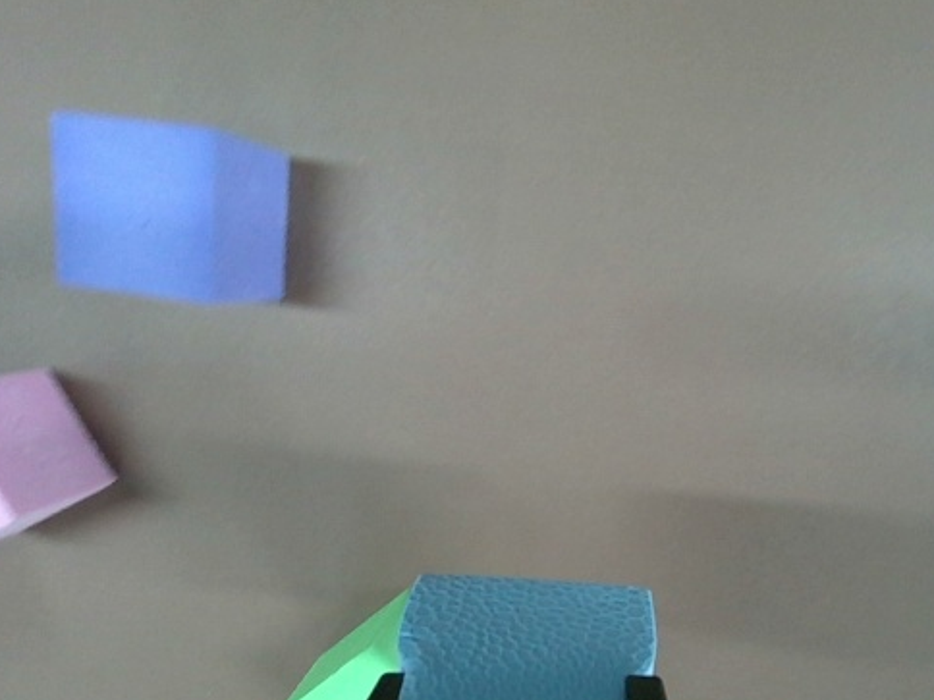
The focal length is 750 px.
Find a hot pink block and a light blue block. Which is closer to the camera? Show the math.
Hot pink block: pixel (22, 459), depth ≈ 30.9 cm
Light blue block: pixel (170, 211), depth ≈ 26.4 cm
Comparison: 26.4 < 30.9
Closer: light blue block
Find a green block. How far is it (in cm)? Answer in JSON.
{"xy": [330, 697], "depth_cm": 30.5}
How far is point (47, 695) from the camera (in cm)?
38.5
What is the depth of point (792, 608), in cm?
34.6
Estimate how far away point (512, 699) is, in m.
0.145
